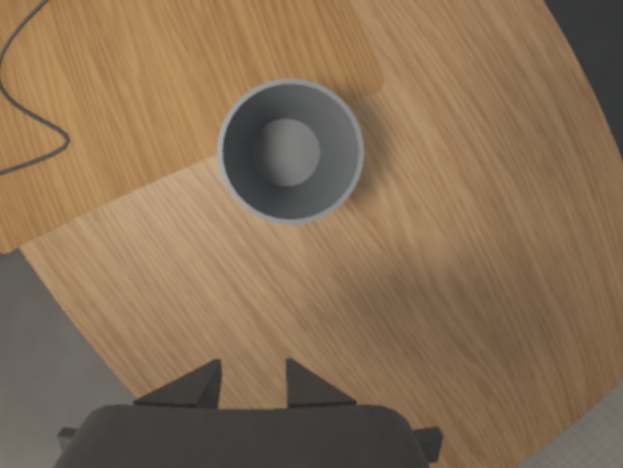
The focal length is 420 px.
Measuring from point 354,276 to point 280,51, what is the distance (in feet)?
0.645

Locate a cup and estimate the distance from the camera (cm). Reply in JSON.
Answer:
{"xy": [290, 151], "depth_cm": 33.0}

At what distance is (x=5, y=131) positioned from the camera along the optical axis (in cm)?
30.5

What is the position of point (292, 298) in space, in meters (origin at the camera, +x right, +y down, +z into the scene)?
(-0.016, 0.055, 0.358)

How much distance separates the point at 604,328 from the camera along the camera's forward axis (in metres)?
0.400

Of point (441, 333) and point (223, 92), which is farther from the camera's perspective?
point (441, 333)

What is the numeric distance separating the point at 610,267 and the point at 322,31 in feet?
1.255

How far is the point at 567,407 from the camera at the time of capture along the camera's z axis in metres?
0.416

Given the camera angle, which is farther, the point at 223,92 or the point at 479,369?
the point at 479,369

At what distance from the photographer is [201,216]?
1.109 ft

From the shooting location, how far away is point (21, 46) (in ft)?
0.958

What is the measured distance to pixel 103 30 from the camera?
0.299 meters

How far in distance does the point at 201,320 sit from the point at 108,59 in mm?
240

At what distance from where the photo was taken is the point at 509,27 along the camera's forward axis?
1.083 feet

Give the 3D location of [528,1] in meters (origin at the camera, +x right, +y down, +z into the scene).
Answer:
(0.213, -0.218, 0.327)

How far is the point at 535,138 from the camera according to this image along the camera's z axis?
0.351m

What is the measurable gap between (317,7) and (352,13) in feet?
0.097

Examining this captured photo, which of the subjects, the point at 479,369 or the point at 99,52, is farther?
the point at 479,369
